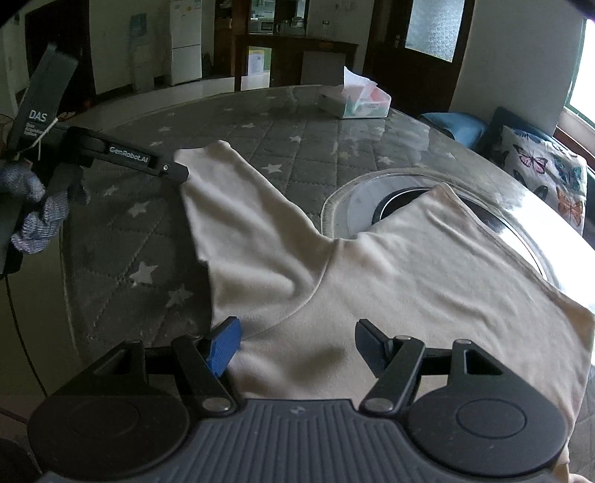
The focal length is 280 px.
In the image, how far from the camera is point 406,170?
352 mm

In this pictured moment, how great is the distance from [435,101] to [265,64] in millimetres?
3109

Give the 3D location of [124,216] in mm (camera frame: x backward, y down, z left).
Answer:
(-239, -42, 176)

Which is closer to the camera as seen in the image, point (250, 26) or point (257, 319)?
point (257, 319)

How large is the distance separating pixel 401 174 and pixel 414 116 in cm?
209.0

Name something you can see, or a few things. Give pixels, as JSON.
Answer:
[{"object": "blue-white knitted glove", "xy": [42, 224]}]

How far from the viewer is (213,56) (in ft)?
11.593

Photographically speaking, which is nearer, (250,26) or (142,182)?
(142,182)

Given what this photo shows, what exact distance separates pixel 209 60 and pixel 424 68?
3532 millimetres

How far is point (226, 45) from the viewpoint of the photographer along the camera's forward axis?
3.296 m

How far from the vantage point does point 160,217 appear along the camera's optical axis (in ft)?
0.791

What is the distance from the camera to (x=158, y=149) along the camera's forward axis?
1.122 feet

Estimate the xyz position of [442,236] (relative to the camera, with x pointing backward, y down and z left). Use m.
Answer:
(-0.260, -0.023, -0.151)

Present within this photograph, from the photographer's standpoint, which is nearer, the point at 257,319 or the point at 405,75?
the point at 257,319

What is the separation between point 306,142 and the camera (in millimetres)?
373

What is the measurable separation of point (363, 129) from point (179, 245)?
1.242 ft

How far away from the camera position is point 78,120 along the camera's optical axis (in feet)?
8.339

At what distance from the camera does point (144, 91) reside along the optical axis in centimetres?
315.1
